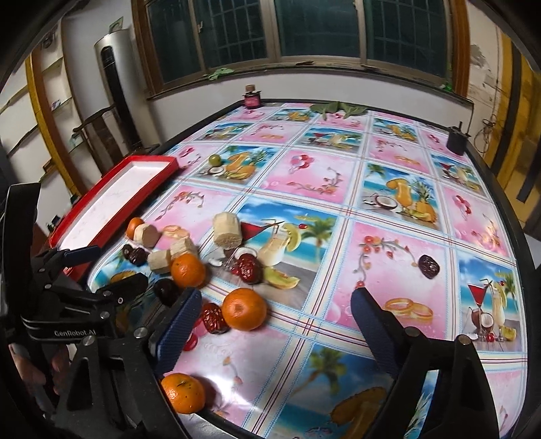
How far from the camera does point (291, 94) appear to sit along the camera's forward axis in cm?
121.8

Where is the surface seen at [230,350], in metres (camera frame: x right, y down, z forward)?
(-0.039, 0.101, 0.155)

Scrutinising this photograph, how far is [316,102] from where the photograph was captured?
620 millimetres

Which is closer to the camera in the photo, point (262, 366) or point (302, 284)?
point (262, 366)

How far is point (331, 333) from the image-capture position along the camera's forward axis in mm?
158

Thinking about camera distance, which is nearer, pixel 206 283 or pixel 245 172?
pixel 206 283

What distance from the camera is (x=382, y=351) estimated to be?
69 mm

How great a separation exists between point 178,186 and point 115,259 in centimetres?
17.4

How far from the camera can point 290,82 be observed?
3.776 feet

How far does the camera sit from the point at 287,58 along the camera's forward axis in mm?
1110

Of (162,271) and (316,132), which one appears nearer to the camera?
(162,271)

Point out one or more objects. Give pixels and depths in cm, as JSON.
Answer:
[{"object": "lone date", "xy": [428, 266], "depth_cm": 17.1}, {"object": "orange", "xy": [244, 309], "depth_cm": 15.5}]

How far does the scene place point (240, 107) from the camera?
2.283 ft

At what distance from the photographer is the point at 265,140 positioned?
421mm

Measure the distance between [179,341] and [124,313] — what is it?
0.17 m

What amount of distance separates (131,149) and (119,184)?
1.65 metres

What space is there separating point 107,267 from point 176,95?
1943mm

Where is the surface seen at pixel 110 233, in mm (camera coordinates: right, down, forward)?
(-262, 3, 252)
